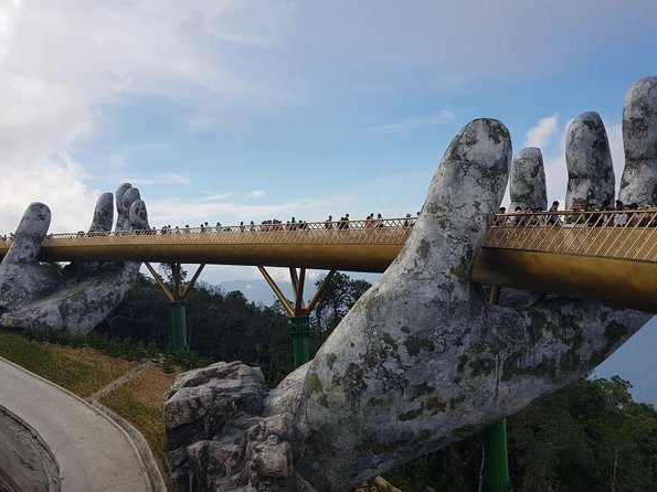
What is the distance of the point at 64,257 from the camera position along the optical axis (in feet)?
133

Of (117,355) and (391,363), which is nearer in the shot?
(391,363)

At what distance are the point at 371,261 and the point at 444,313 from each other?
598 cm

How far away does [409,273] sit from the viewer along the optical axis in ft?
53.2

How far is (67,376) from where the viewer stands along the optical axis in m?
28.3

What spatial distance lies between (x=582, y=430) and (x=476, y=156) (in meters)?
24.3

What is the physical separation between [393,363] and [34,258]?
114 feet

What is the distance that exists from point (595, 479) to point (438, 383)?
72.5 feet

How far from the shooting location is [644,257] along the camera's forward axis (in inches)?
464

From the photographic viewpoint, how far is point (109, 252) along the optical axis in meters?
37.3

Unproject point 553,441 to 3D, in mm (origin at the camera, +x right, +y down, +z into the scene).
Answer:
(11896, 10349, 29951)

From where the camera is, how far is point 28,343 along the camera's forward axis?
3328 centimetres

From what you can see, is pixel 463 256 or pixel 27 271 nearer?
pixel 463 256

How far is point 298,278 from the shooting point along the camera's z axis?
2676 centimetres

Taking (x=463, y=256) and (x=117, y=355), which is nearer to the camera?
(x=463, y=256)

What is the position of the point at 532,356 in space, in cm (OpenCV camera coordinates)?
(607, 330, 1686)

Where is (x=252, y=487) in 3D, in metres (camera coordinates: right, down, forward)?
(-1.99, 6.31, 14.97)

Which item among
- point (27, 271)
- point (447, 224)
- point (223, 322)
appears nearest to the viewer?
point (447, 224)

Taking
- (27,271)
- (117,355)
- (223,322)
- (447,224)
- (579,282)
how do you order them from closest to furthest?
(579,282)
(447,224)
(117,355)
(27,271)
(223,322)

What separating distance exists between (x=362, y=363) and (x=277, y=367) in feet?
91.6

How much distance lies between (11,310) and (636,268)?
3833 centimetres

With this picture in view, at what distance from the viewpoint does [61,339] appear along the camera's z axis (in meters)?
34.7

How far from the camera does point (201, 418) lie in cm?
1740
